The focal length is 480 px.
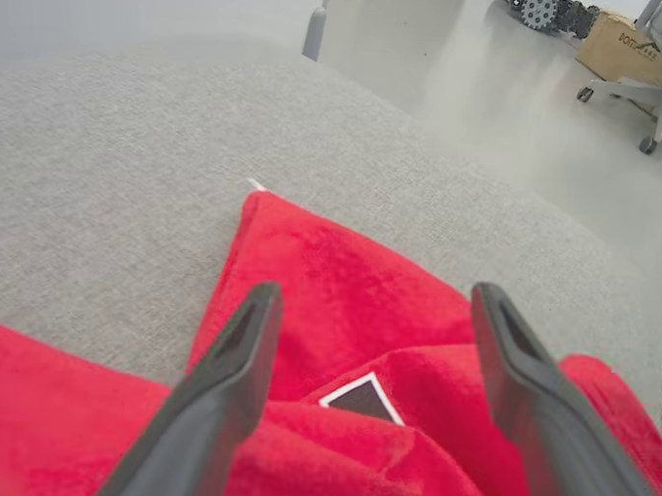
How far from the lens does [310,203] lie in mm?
288

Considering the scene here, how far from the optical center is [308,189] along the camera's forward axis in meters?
0.299

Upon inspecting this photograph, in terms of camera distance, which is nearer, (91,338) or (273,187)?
(91,338)

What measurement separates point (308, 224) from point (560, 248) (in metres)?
0.253

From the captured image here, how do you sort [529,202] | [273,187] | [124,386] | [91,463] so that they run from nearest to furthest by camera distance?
[91,463] → [124,386] → [273,187] → [529,202]

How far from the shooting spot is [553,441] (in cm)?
6.4

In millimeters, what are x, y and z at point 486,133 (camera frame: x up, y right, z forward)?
(375, 510, 1551)

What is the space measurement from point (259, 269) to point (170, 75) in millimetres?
246

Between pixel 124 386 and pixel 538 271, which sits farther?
pixel 538 271

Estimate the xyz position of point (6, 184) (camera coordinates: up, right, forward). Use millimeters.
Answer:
(29, -150, 229)

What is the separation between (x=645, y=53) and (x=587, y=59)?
0.386 m

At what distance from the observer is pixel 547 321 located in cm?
28.9

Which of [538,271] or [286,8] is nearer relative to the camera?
[538,271]

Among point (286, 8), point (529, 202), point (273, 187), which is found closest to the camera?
point (273, 187)

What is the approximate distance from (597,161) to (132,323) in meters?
1.776

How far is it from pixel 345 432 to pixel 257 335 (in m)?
0.069

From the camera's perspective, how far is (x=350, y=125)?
1.276 feet

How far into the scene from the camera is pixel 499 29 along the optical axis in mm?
2571

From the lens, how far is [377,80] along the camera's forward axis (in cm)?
163.9

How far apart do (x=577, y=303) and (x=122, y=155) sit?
302mm

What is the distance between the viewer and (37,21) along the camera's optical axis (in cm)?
60.0

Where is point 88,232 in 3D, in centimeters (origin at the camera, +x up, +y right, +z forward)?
(0.7, -10.8, 22.0)

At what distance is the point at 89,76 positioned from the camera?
1.095ft
